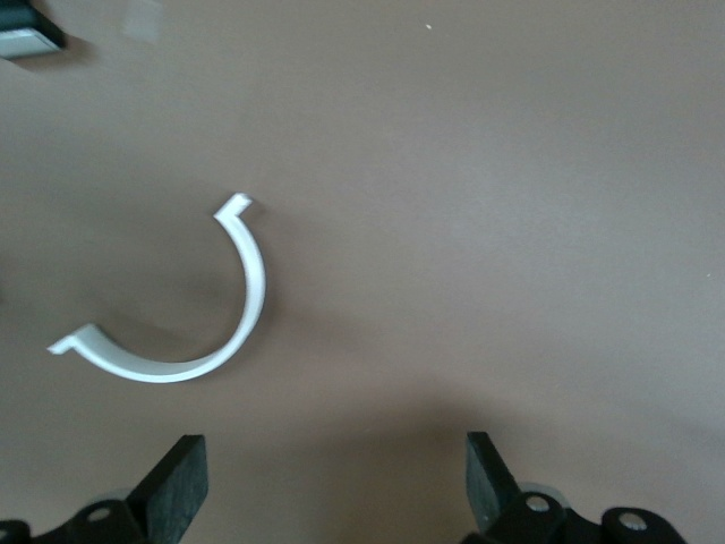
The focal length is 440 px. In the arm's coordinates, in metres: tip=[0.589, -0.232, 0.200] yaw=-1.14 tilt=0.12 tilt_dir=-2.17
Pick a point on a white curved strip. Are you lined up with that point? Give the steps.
White curved strip: pixel (92, 345)
Going straight down, the gripper lands at: (338, 304)
Error right in the picture ~ -0.198 m
Error up in the picture ~ -0.024 m
Picture right, in the arm's axes = (cos(yaw), sin(yaw)) = (cos(-1.14), sin(-1.14)) = (0.418, -0.909)
Picture up, in the arm's axes = (-sin(yaw), cos(yaw)) = (0.909, 0.418)
Move = error right * picture right + error up * picture up = -0.198 * (0.418, -0.909) + (-0.024) * (0.909, 0.418) = (-0.105, 0.170) m
Target = tip + move = (0.589, -0.232) + (-0.105, 0.170) = (0.484, -0.062) m
Length of the move = sqrt((-0.105)**2 + 0.170**2) = 0.200 m
Lined up (within 0.02 m)? 0.200 >= 0.02, so no
